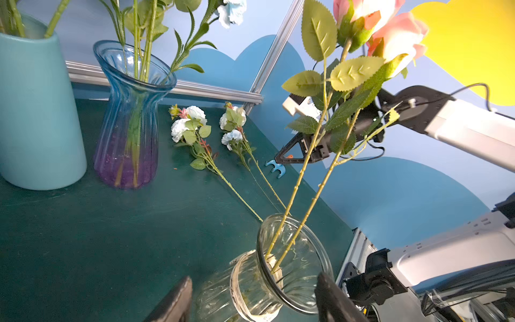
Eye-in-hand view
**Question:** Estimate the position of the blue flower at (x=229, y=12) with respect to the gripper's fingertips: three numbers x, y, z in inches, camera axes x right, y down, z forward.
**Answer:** (-1.3, -10.0, 5.9)

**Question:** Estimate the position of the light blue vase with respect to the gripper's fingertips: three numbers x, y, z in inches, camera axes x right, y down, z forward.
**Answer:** (-10.9, -3.3, 5.5)

